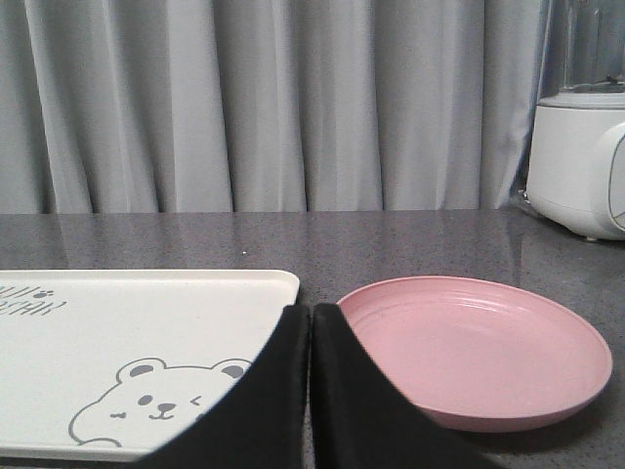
What movement along the gripper's own three axes takes its tips to the pink plate? (in cm) Leave out the unit. Positive means left and down and forward.
Answer: (-13.3, 15.5, 20.0)
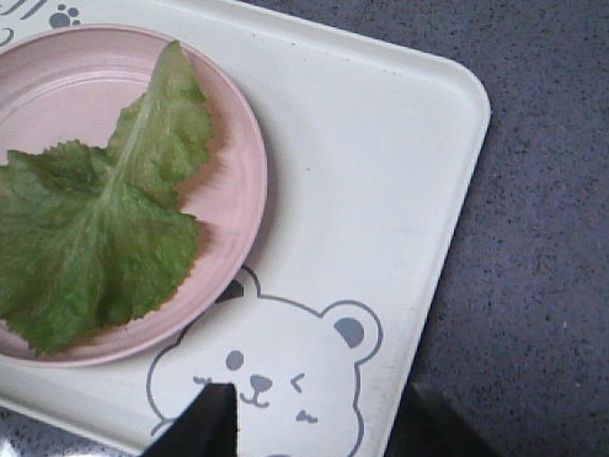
What movement along the gripper's own three axes takes its tips to the pink plate? (in cm) Leave out the unit. Use signs: + is left and down and forward.
Answer: (15.3, -4.5, 28.5)
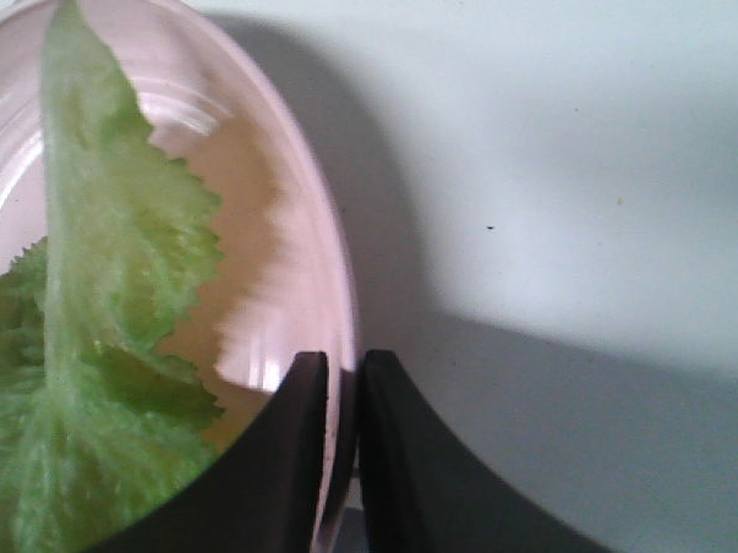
What movement along the gripper's own three axes takes its tips to the lettuce leaf? (in cm) Leave out the unit. Count left and down and forward as positive.
Answer: (6.2, 2.0, 1.9)
